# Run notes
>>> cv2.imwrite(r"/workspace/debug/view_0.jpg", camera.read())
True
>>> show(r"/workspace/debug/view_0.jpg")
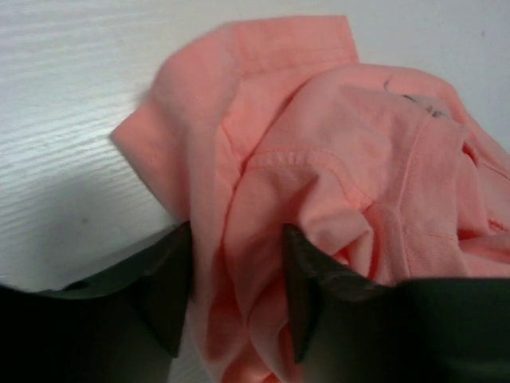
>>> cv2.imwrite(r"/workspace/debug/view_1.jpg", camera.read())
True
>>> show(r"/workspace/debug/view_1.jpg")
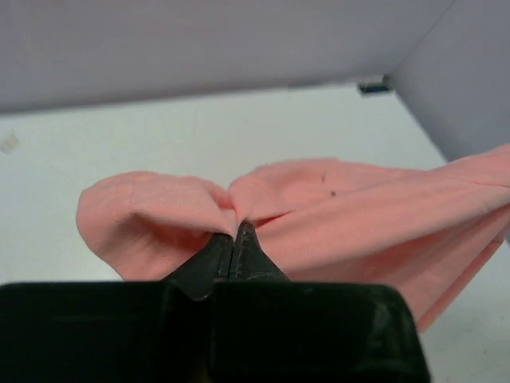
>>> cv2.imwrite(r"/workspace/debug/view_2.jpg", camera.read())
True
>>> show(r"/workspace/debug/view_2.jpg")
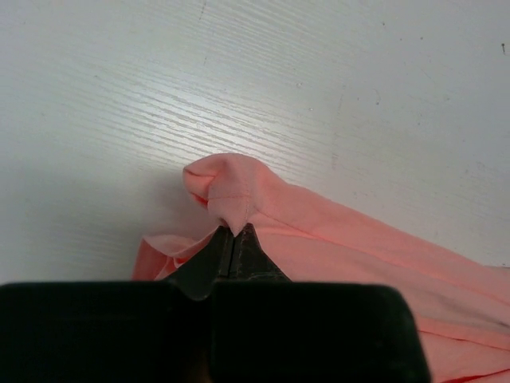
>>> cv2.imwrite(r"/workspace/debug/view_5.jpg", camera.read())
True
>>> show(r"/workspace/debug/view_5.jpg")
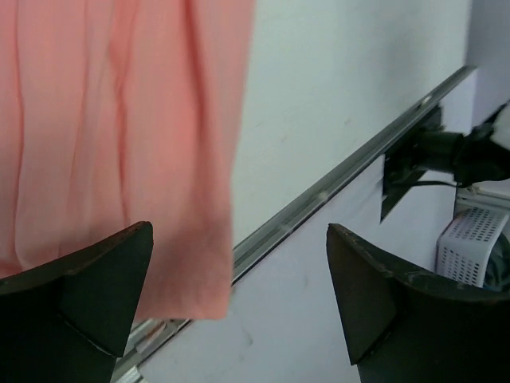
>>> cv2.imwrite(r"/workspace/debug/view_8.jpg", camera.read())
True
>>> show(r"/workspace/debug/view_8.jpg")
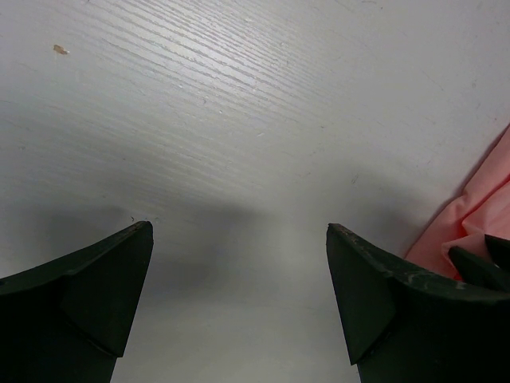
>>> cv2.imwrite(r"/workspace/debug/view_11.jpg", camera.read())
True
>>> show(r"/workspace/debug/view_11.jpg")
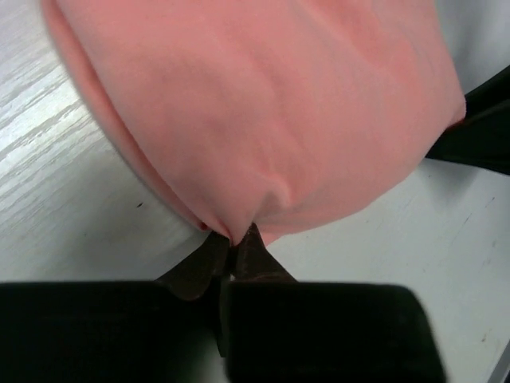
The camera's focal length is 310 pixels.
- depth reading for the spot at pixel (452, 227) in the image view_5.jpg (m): 0.757
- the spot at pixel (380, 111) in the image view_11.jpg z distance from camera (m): 0.146
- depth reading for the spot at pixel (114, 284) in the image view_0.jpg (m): 0.077
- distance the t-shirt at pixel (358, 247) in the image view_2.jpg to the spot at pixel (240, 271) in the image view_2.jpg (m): 0.181
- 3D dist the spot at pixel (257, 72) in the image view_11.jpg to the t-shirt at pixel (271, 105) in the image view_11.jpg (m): 0.013
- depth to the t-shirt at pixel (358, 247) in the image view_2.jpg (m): 0.245
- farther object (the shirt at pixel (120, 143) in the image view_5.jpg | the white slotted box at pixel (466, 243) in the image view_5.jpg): white slotted box
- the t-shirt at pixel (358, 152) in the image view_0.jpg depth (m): 0.151
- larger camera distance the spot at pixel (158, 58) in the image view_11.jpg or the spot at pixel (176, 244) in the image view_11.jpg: spot at pixel (176, 244) in the image view_11.jpg
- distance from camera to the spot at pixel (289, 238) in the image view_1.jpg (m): 0.155
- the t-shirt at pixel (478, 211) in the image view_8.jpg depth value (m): 0.254
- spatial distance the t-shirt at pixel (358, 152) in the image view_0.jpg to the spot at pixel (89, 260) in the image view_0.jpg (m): 0.131
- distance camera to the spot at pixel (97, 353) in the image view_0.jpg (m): 0.061
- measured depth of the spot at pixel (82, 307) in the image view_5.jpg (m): 0.090
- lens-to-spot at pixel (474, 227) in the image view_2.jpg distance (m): 0.281
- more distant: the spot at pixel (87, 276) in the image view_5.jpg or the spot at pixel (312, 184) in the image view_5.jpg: spot at pixel (312, 184) in the image view_5.jpg
